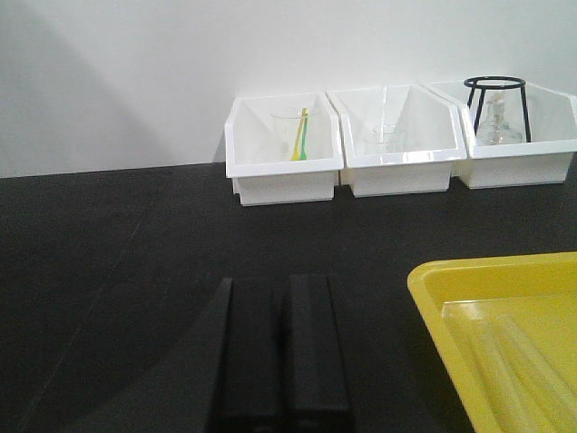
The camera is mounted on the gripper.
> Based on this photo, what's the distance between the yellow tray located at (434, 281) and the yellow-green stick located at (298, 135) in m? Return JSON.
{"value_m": 0.360}
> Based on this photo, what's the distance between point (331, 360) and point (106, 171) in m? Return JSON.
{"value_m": 0.827}
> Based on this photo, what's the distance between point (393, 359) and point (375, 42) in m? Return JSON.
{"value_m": 0.572}
